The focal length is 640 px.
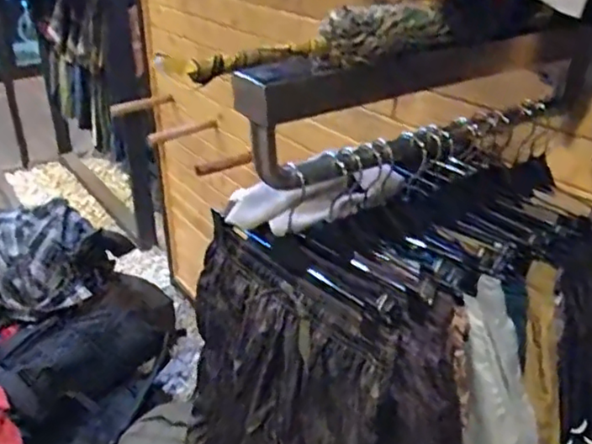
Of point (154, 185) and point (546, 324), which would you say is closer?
point (546, 324)

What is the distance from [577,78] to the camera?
0.846 metres

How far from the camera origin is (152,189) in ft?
7.935

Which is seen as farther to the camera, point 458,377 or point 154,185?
point 154,185

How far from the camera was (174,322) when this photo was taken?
2.046m

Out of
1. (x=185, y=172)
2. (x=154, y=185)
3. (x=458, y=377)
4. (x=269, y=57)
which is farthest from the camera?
(x=154, y=185)

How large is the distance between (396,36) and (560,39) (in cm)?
31.8

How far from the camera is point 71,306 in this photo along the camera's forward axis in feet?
5.650

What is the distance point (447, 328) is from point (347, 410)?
0.134 m

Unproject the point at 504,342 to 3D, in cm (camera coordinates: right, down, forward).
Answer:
(21.6, 12.6, 66.8)

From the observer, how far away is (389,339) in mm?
614

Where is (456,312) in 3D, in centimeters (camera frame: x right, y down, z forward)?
(16.9, 9.5, 67.7)

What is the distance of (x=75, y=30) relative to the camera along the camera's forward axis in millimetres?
2526

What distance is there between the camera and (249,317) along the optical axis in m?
0.749

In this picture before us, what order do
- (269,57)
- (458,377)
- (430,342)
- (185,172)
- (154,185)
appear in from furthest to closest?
(154,185) → (185,172) → (458,377) → (430,342) → (269,57)

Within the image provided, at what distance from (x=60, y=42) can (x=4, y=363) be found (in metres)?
1.485

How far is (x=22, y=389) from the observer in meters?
1.579

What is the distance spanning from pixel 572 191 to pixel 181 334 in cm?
144.5

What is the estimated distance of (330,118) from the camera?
3.248ft

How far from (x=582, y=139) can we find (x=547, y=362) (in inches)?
12.93

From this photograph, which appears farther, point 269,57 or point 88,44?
point 88,44

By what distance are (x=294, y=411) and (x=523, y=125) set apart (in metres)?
0.473

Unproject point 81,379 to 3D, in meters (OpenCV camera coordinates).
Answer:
(-0.532, 0.390, 1.578)
